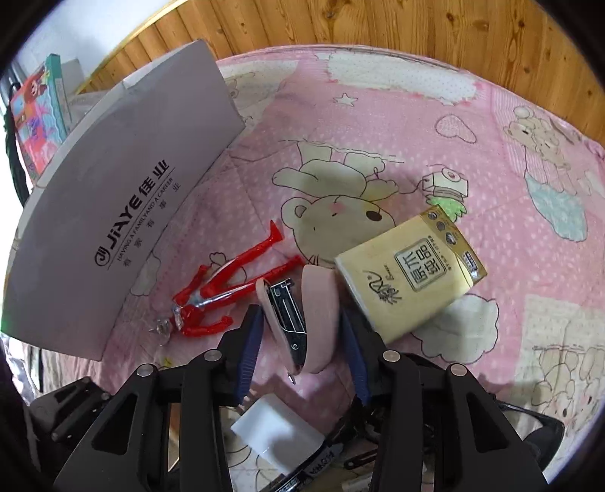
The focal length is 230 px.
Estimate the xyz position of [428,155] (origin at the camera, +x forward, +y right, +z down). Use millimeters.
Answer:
(169, 113, -83)

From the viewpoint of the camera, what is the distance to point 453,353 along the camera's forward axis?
0.105 meters

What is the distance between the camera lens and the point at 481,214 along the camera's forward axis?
0.136m

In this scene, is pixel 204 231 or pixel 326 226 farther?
pixel 204 231

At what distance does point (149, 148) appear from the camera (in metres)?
0.149

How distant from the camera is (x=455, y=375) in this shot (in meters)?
0.061

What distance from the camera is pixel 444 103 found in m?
0.199

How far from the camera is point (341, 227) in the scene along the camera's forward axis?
157 mm

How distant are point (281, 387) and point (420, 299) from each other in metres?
0.092

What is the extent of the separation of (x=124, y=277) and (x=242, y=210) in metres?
0.127

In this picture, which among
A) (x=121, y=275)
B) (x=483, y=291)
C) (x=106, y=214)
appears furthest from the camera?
(x=121, y=275)

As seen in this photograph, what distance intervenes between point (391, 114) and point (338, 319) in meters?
0.213

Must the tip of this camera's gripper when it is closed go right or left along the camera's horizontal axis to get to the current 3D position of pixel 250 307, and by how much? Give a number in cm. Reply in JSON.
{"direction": "left", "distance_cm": 2.6}

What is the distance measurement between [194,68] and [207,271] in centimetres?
18.1

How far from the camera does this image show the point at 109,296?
0.156 meters

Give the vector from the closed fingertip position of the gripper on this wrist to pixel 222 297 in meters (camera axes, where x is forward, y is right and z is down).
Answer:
(0.012, -0.050, -0.007)

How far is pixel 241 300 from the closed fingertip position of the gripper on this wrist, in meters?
0.044

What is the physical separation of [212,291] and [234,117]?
0.188 meters

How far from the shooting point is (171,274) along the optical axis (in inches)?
6.77

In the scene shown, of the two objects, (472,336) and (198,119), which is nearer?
(472,336)

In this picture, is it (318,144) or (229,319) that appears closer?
(229,319)

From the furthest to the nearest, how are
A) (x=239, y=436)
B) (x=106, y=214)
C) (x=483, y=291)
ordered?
(x=106, y=214) → (x=483, y=291) → (x=239, y=436)

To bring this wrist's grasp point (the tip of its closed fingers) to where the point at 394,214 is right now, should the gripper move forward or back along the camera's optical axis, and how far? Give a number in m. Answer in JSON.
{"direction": "forward", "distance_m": 0.023}

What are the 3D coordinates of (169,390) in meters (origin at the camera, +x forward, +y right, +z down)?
(0.062, -0.046, 0.049)

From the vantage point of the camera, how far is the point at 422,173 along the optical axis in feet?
0.533

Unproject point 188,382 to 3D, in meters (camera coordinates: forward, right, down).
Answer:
(0.061, -0.036, 0.043)

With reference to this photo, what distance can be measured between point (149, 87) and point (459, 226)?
257 millimetres
